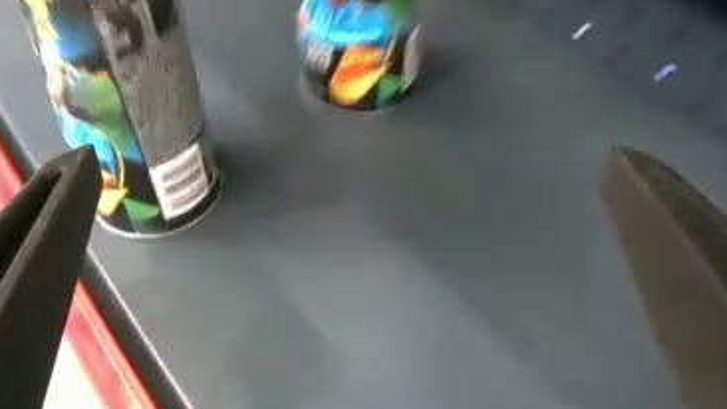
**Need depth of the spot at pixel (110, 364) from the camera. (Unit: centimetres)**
24.4 centimeters.

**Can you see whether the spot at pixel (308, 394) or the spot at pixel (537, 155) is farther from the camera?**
The spot at pixel (537, 155).

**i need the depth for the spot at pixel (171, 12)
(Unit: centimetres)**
23.4 centimeters.

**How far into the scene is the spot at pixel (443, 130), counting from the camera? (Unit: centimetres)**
34.5 centimeters.

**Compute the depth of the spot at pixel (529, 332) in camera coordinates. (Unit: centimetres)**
25.7 centimeters.

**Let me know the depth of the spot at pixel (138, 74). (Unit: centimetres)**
23.2 centimeters.

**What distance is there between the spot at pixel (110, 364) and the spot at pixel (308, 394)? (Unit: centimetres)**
7.8 centimeters.

